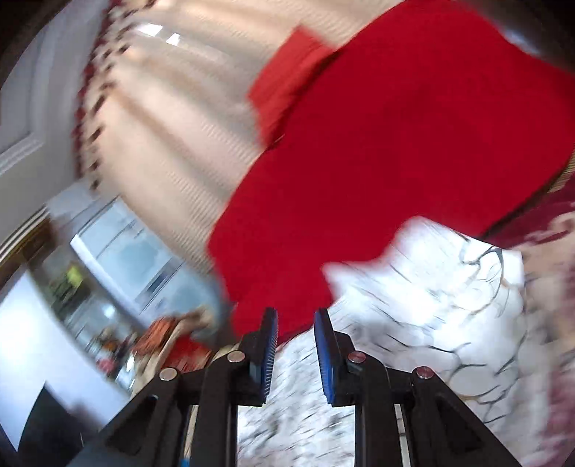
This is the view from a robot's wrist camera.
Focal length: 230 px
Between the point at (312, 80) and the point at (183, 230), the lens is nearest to the point at (312, 80).
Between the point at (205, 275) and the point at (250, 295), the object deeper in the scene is the point at (205, 275).
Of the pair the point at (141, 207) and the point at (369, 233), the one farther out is the point at (141, 207).
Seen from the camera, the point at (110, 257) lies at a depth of 1.21 meters.
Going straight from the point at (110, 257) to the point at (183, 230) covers 0.59 meters.
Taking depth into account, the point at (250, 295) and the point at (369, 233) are 0.56 meters apart.
